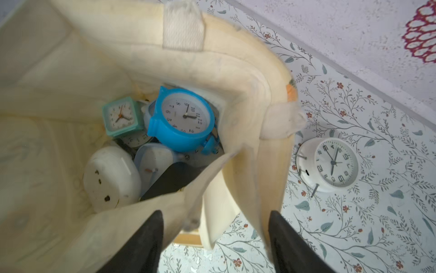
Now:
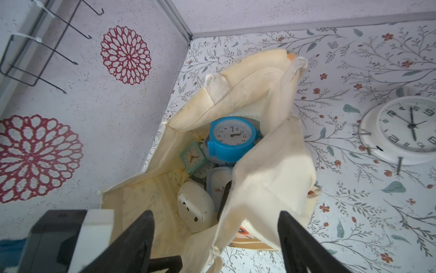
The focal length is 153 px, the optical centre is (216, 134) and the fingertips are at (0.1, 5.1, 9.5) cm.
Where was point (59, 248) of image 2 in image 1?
out of view
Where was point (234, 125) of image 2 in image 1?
[190, 103]
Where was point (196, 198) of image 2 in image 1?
[118, 172]
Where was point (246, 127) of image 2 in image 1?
[204, 112]
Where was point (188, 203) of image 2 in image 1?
[104, 174]
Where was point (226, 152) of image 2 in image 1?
[172, 138]
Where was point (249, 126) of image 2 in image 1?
[209, 113]
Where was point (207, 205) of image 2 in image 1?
[131, 186]
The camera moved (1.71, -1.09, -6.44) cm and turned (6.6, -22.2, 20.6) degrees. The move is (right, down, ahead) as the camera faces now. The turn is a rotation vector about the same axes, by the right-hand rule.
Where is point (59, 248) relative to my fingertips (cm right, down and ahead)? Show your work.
In image 1: out of view, so can't triangulate
Estimated depth: about 10.1 cm
Right of the camera: about -10.4 cm
Down from the camera: about 7.1 cm
From the fingertips = (right, down, depth) - fingertips = (-10.4, 7.1, 10.1) - (0.1, 5.1, 9.5) = (-10.5, 2.0, 0.6) cm
Is that point where the fingertips would close? no
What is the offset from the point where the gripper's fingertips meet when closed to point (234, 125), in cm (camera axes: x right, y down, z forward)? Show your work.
In image 1: (190, 103)
Lens distortion: small
With the camera's turn undone = (190, 103) rotated by (-6.6, 22.2, -20.6) degrees = (243, 121)
Disparity in x = 243 - 234 = 9 px, too small to triangulate
Estimated depth: about 34.1 cm
Right of the camera: about 4.1 cm
Down from the camera: about -1.8 cm
From the fingertips = (right, down, depth) - fingertips = (4.1, -1.8, 34.1) - (0.1, 5.1, 9.5) = (4.0, -6.9, 24.6) cm
Is that point where the fingertips would close? no
